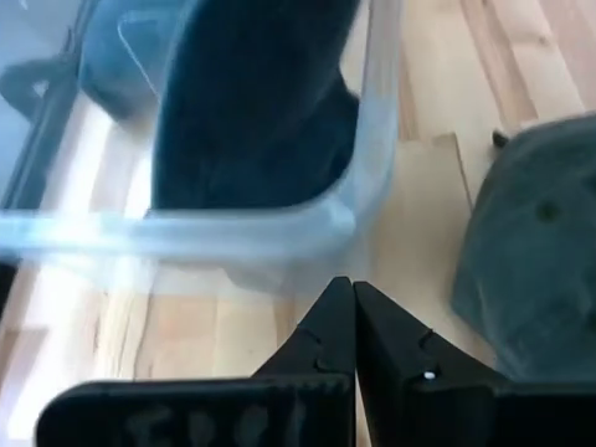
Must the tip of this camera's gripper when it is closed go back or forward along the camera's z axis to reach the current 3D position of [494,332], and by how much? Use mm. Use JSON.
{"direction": "forward", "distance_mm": 65}

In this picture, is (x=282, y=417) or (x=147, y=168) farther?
(x=147, y=168)

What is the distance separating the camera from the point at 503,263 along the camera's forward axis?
176mm

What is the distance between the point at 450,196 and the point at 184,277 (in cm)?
19.5

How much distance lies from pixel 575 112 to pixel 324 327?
281 millimetres

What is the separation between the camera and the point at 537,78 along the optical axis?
284mm

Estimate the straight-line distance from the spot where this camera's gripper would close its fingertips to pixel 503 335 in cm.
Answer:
9.8

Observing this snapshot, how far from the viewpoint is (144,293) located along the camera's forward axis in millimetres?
298

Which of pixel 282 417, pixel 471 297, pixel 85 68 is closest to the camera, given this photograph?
pixel 282 417

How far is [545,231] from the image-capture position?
16.5 cm

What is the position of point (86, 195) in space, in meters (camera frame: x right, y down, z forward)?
(-0.184, -0.024, 0.360)

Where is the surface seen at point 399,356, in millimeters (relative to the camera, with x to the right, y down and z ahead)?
(17, 22, 66)

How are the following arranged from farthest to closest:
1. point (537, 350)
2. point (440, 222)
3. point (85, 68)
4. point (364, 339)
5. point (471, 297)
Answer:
point (85, 68)
point (440, 222)
point (471, 297)
point (537, 350)
point (364, 339)

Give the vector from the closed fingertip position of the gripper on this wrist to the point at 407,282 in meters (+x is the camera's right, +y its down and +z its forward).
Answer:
(0.052, 0.017, 0.138)

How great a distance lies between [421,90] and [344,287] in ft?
0.842

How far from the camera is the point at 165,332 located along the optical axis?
0.280 metres

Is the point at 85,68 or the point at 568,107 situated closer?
the point at 568,107

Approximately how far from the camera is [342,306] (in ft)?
0.284

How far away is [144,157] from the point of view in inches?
14.24

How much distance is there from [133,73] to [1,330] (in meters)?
0.226

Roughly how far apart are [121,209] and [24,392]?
0.148 m

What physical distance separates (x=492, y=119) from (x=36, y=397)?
375mm

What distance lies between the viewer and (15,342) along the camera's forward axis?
311 millimetres

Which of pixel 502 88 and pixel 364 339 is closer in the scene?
pixel 364 339

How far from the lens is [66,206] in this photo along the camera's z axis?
1.181 feet

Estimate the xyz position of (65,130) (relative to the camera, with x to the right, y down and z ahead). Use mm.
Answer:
(-228, -91, 405)

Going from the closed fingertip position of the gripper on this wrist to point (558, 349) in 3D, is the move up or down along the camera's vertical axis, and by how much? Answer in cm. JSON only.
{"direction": "down", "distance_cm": 3.1}
